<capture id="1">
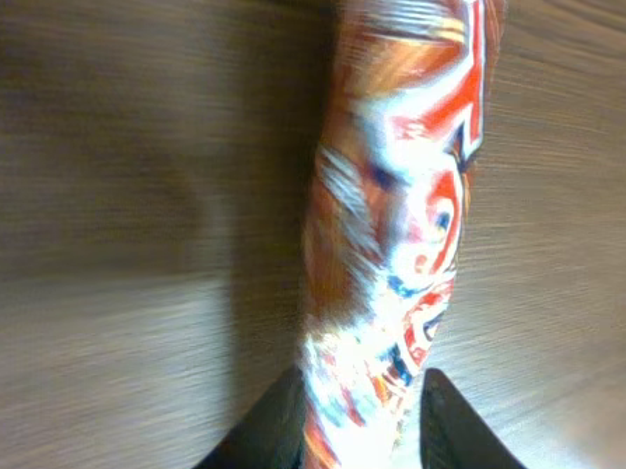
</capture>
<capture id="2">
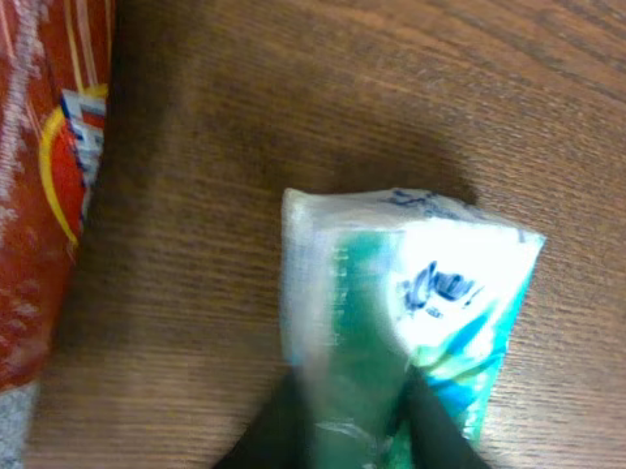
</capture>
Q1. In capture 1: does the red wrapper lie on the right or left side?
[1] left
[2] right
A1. [2] right

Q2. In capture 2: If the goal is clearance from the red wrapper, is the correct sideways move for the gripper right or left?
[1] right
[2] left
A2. [1] right

